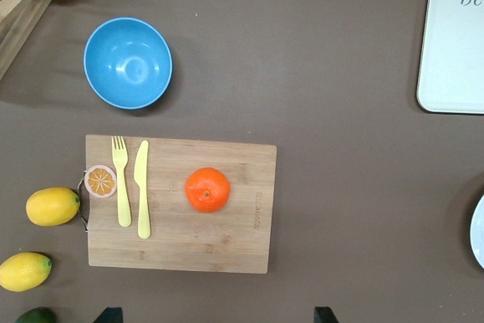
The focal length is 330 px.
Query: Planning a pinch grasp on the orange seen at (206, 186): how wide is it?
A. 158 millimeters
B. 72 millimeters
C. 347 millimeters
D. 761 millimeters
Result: B.
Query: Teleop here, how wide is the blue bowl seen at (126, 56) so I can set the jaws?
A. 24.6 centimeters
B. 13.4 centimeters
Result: B.
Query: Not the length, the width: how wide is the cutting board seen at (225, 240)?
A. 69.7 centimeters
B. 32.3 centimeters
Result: B.
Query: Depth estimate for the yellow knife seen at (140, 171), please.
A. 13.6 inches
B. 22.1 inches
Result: B.
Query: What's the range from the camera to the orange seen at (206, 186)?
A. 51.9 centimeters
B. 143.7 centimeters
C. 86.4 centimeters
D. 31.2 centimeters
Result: A.
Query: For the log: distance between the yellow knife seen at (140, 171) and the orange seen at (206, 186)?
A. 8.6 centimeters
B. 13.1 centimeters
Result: B.
